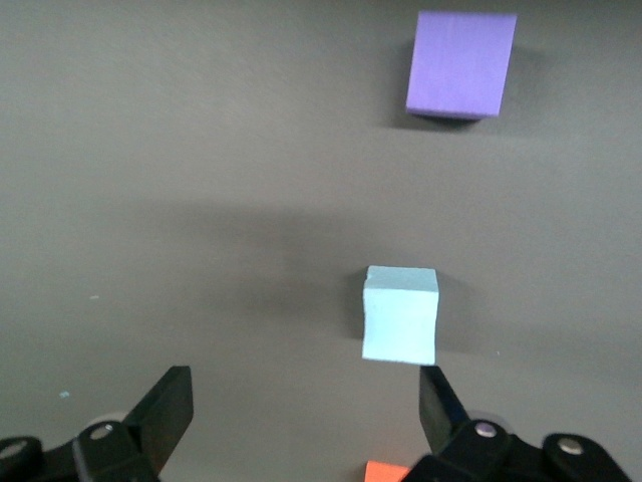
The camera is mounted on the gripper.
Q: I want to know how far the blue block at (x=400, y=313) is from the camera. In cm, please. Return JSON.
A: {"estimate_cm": 29.9}
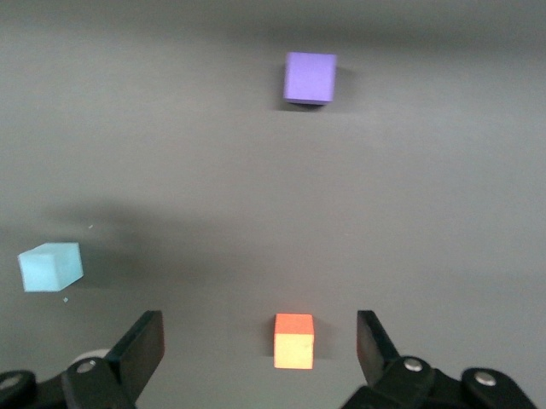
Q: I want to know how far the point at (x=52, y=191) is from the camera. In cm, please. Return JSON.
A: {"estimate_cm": 55.2}
